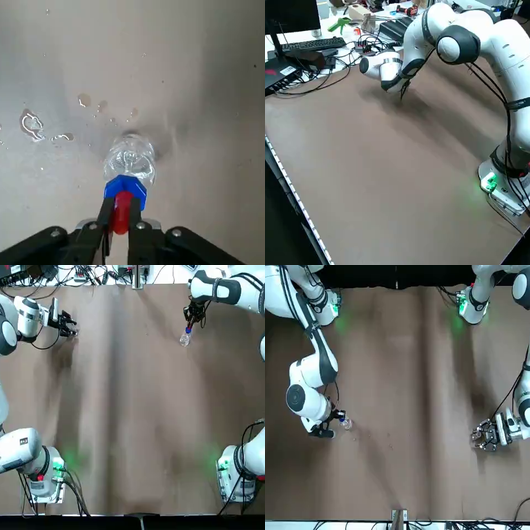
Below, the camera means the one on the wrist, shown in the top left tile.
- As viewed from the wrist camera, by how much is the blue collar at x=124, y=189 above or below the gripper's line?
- up 8 millimeters
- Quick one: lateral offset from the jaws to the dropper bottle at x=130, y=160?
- right 3 millimeters
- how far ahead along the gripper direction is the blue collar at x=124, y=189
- approximately 15 millimeters
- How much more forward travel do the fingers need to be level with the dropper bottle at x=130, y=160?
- approximately 63 millimeters
